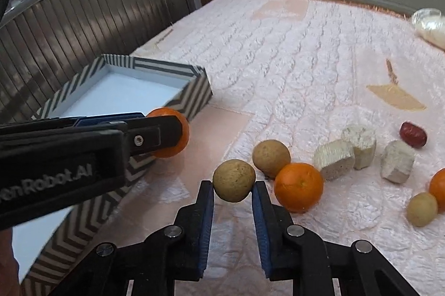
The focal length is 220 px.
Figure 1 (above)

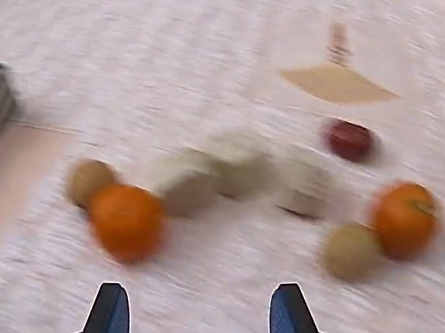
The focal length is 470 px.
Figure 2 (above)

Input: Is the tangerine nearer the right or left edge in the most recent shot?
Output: left
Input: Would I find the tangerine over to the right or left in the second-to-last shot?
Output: right
